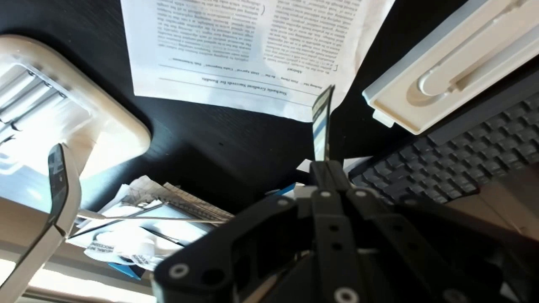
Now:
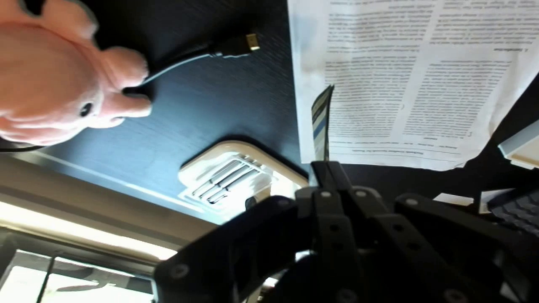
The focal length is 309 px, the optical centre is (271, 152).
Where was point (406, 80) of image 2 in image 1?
out of view
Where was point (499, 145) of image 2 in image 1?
[363, 92]
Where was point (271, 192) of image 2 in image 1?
[91, 141]
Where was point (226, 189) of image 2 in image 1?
[13, 127]
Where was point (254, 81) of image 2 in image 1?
out of view
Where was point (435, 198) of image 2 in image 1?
[299, 166]
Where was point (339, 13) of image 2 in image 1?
out of view
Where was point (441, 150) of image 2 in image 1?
[305, 90]
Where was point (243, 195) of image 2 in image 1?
[42, 139]
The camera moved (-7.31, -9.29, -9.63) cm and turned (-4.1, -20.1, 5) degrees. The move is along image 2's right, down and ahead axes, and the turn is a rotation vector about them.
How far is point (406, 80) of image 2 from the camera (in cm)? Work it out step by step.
Match in image 1: out of view, so can't triangulate
Estimated depth ≈ 30.8 cm
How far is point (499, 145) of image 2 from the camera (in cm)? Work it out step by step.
Match in image 1: (363, 92)
Lens distortion: small
With the camera's turn undone = (363, 92) rotated by (4.1, 20.1, -5) degrees = (496, 39)
Disparity in y = 39 - 145 = -106 px
Pixels from centre = 39 - 152 = -113 px
Depth = (focal length · move down - pixels from centre · move ahead) / disparity = (309 · (-9.29) - (-113) · (-9.63)) / (-106) = (-2870.61 - 1088.19) / (-106) = -3958.8 / (-106) = 37.3 cm
